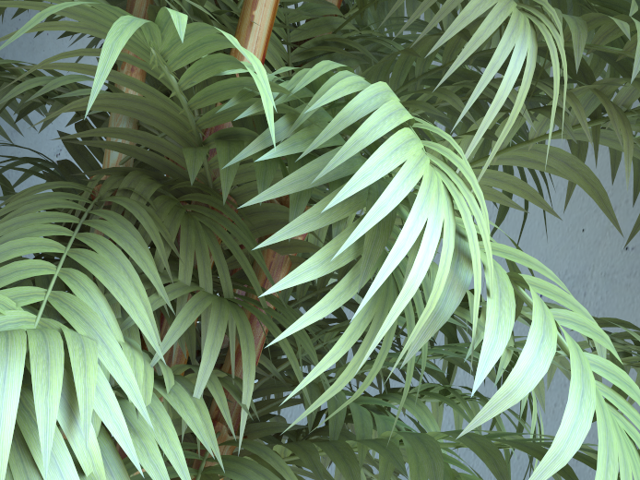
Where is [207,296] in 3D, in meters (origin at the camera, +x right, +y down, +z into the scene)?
(-0.07, 0.03, 0.47)

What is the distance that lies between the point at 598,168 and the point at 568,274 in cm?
21

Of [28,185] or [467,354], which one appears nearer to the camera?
[467,354]

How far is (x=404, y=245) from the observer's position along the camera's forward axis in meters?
0.36

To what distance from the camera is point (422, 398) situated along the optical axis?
0.69 meters

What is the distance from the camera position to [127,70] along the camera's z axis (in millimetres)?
621

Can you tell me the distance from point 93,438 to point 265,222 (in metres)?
0.29

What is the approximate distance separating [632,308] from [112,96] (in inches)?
49.3

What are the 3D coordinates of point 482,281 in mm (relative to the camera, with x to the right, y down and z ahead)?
(319, 81, 1618)

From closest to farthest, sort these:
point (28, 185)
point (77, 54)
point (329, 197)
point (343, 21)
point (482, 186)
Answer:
point (329, 197), point (77, 54), point (482, 186), point (343, 21), point (28, 185)

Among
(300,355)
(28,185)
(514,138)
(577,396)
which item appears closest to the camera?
(577,396)

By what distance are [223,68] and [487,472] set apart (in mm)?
1276

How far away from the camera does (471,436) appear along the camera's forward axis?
18.8 inches

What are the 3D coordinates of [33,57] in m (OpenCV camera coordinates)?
(-0.75, -0.48, 2.14)

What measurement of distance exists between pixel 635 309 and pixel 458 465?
3.54 ft

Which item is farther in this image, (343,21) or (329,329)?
(343,21)

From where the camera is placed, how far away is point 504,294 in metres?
0.40

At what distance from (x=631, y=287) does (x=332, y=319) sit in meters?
1.00

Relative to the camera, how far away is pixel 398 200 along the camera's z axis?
14.3 inches

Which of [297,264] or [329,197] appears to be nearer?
[329,197]

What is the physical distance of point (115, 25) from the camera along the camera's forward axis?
35 centimetres

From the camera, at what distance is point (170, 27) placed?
39cm

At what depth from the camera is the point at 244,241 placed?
0.52 metres
